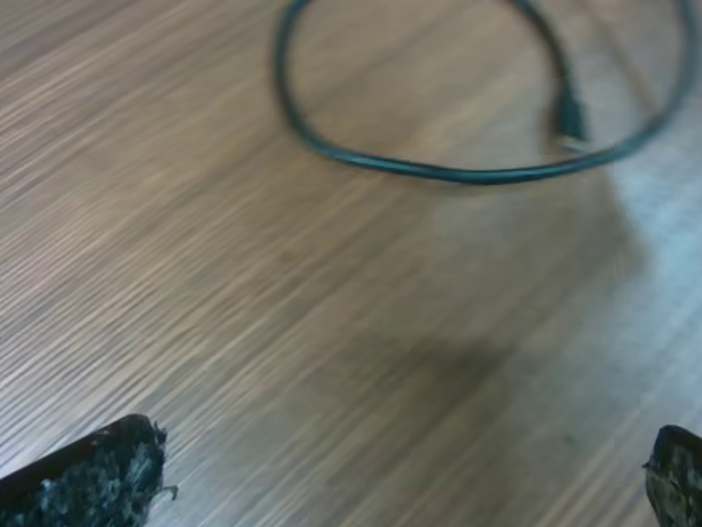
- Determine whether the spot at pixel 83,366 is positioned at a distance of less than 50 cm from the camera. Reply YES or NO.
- YES
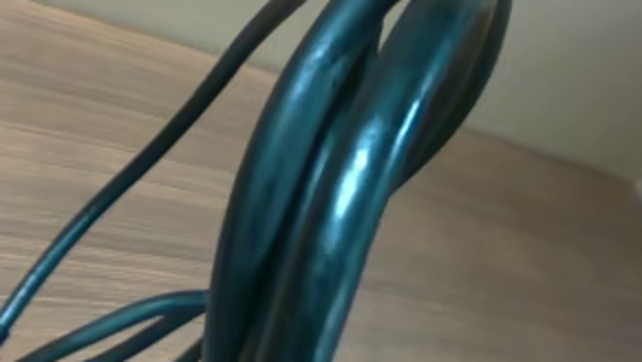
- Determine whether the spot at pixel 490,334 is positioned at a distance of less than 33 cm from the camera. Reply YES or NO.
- NO
